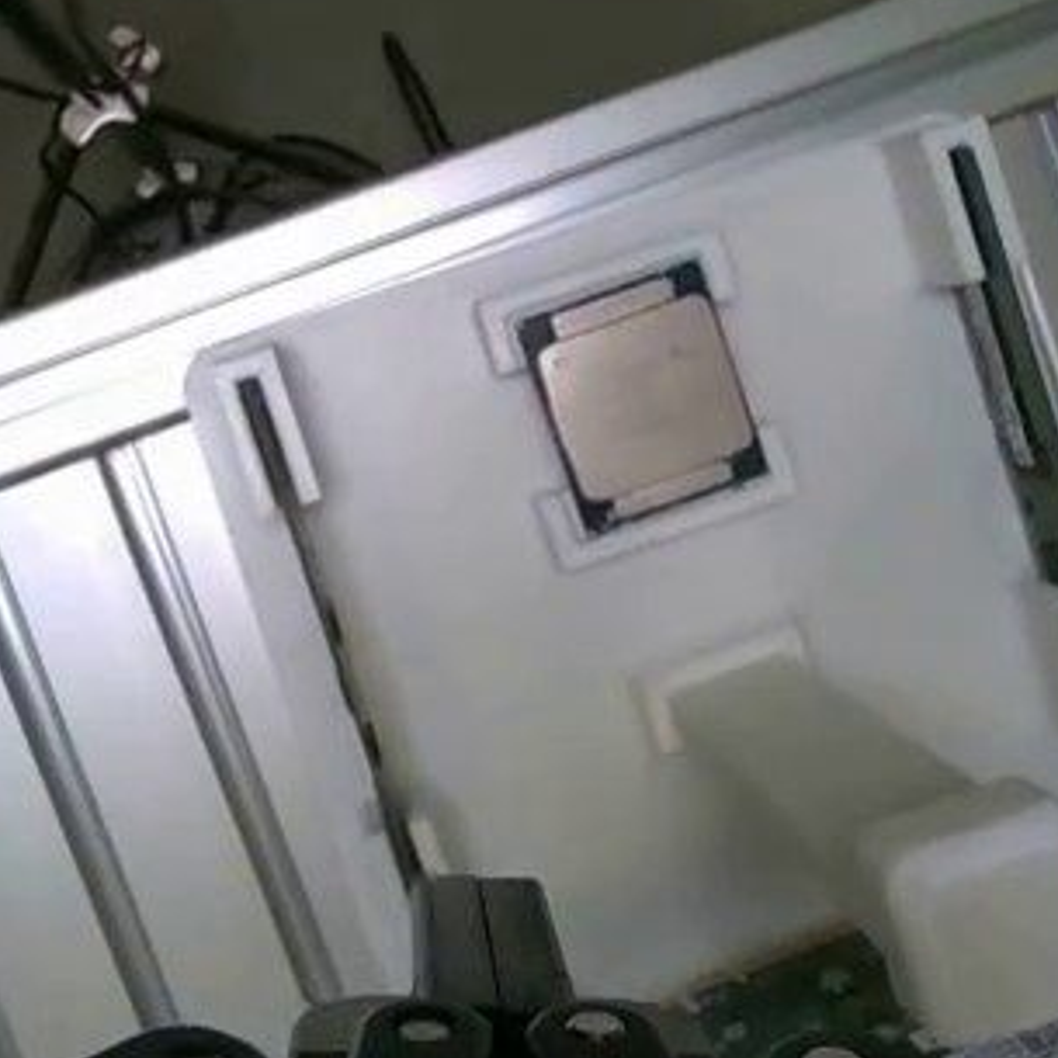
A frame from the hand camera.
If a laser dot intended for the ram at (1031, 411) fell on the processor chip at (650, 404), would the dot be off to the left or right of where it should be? left
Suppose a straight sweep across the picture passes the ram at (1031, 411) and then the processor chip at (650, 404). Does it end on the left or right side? left
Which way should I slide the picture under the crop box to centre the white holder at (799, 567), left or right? left
